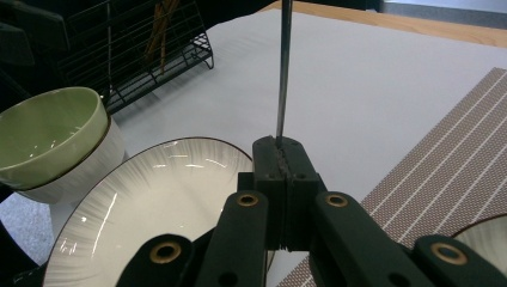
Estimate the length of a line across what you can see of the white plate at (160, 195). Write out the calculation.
Physical span ≈ 17.6 cm
Opposite edges: (47, 263), (243, 153)
Span in pixels = √((243 - 47)² + (263 - 153)²) = 225 px
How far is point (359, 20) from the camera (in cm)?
45.9
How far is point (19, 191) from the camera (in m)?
0.24
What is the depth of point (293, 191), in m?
0.08
